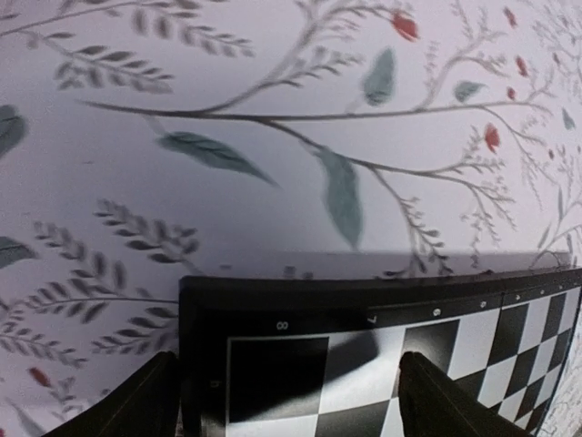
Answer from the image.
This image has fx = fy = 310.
what depth is the surface at (322,15) at
(Unit: inches) Just the number.
4.2
I want the depth gap: how far behind the surface at (25,201) is the surface at (369,88)? (Unit: inches) Just the number.
1.4
Does the surface at (58,127) lie beyond 5.9 inches of the camera? Write 1 for yes and 0 for no.
0
